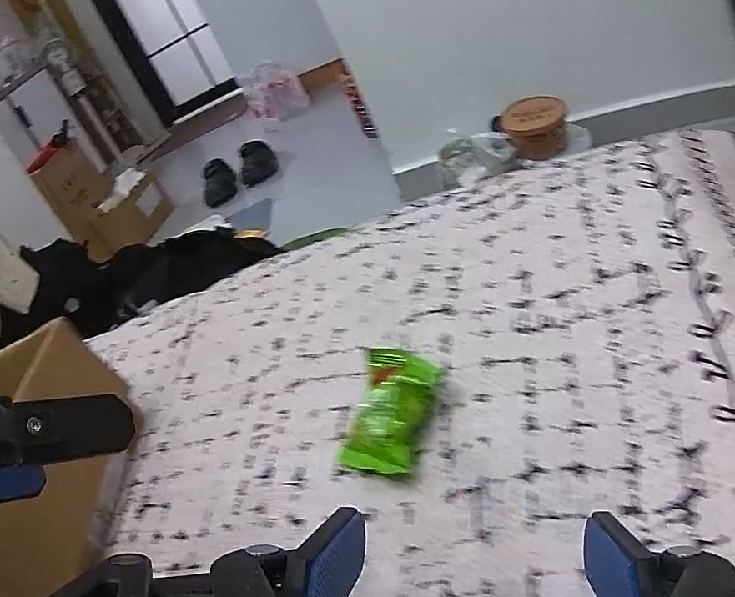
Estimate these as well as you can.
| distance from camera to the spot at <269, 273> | 0.473 m |
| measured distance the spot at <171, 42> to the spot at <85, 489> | 3.102 m |
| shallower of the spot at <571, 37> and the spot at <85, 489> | the spot at <85, 489> |
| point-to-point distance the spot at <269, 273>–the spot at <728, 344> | 0.337 m |
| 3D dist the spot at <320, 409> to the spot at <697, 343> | 0.193 m |
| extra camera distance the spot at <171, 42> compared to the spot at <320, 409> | 2.612 m |
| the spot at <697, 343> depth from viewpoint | 0.233 m |
